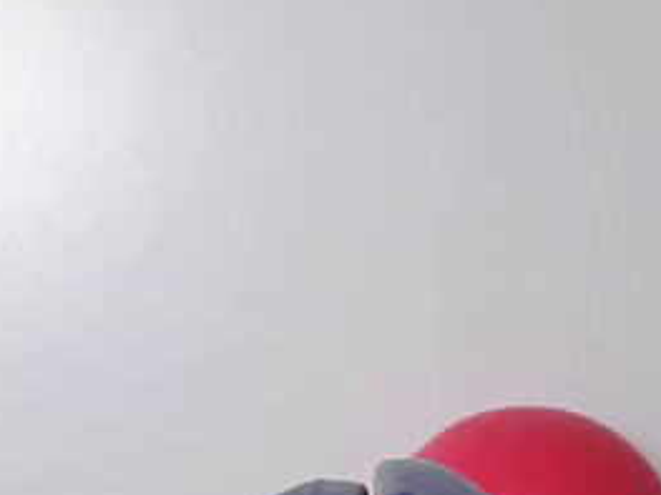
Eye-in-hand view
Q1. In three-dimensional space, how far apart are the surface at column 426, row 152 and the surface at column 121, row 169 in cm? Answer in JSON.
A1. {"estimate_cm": 6.8}

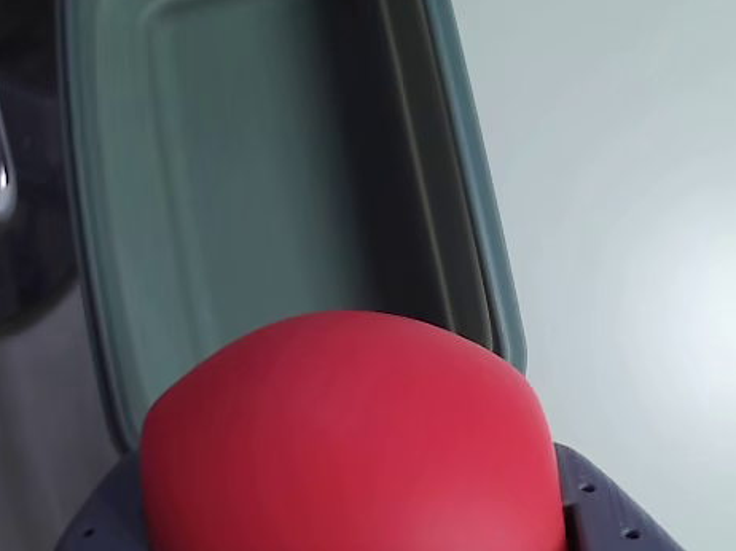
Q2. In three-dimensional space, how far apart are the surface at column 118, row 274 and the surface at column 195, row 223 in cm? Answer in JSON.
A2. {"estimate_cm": 5.2}

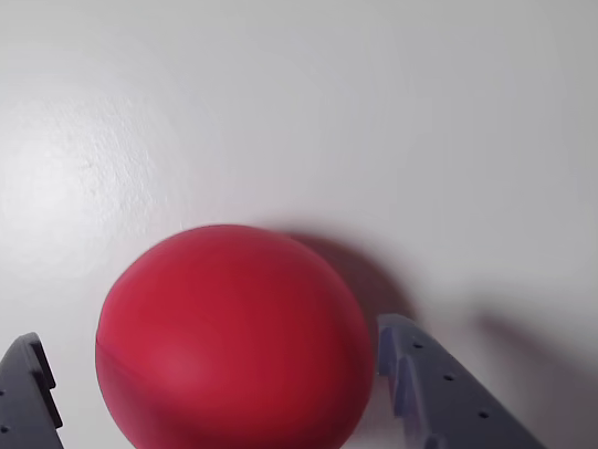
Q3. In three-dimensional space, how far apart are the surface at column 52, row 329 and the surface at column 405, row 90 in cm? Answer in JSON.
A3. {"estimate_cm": 12.8}

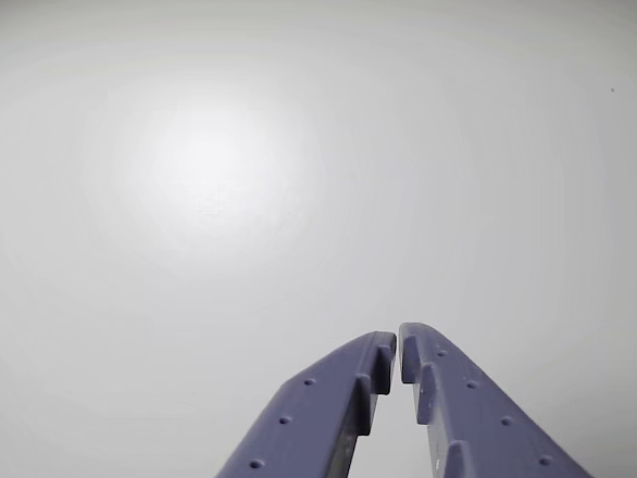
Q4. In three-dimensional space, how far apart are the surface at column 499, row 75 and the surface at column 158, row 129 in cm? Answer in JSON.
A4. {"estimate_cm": 19.2}

